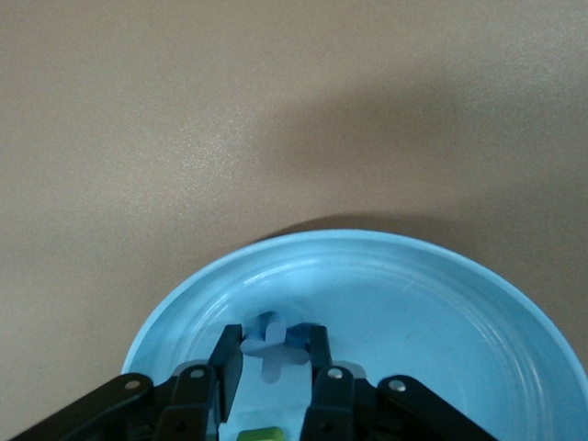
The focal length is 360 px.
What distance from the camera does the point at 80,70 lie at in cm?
15.4

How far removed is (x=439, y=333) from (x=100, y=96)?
0.183m

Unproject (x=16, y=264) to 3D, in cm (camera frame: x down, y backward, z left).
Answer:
(2.0, -17.7, 14.1)

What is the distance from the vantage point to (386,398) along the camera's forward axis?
0.105 m

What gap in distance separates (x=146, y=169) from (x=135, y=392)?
0.095 meters

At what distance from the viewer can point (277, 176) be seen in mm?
155

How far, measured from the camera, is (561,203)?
145 mm

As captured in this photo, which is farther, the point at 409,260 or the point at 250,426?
the point at 250,426

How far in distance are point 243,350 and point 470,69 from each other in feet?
0.484

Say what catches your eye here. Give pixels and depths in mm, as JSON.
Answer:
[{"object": "blue plate", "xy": [441, 303], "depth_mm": 153}, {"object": "blue letter", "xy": [273, 342], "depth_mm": 152}]

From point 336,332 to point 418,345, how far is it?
3.7 cm

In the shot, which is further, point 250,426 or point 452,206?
point 250,426

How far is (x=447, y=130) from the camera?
14.4 cm

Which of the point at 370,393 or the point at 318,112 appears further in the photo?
the point at 318,112

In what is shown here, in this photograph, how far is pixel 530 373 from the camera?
0.147 m

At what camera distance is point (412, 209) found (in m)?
0.152

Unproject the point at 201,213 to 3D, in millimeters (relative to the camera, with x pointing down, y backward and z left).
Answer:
(-5, -162, 43)

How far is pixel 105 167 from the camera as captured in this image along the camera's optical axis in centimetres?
16.2
